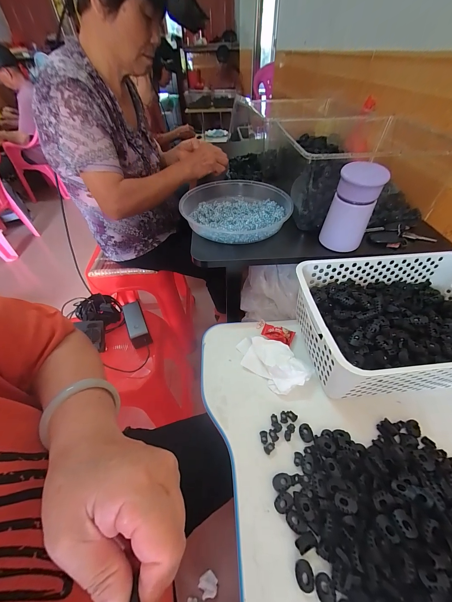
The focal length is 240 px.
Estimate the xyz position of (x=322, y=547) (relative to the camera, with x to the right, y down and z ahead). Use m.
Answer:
(0.098, 0.251, 0.245)

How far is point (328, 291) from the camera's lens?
415mm

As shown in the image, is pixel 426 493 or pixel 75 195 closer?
pixel 426 493

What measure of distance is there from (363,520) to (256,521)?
0.112 metres

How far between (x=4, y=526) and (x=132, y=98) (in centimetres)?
99.2

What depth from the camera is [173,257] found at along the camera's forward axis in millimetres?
885

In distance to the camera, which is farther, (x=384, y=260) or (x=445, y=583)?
(x=384, y=260)

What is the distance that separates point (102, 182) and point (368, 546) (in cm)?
74.6

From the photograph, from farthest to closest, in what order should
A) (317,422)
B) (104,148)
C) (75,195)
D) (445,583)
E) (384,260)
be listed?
(75,195)
(104,148)
(384,260)
(317,422)
(445,583)

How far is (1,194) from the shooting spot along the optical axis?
6.436ft

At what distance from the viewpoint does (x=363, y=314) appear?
356 millimetres

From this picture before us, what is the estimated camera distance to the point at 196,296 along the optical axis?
4.662 feet

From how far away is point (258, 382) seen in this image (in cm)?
37.9

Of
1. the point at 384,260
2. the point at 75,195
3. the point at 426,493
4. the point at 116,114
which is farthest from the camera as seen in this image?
the point at 75,195

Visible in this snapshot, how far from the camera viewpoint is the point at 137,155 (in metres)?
0.697

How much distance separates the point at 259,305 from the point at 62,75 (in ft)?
2.206

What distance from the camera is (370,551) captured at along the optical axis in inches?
9.09

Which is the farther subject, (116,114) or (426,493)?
(116,114)

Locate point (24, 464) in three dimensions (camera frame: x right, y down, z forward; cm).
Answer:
(-16.3, 13.2, 19.5)

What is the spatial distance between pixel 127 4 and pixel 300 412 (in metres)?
0.958

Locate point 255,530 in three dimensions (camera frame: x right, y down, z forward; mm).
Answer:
(32, 251, 264)

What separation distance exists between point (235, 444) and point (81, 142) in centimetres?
68.3

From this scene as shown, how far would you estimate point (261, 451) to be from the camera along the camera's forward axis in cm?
31.5
